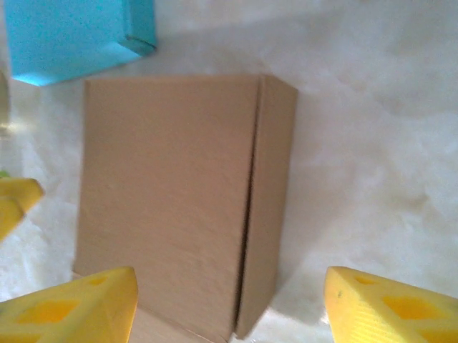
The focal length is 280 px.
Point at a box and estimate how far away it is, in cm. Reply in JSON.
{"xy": [187, 161], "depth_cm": 16.5}
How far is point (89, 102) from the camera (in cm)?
20.7
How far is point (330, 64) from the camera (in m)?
0.17
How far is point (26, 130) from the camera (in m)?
0.37
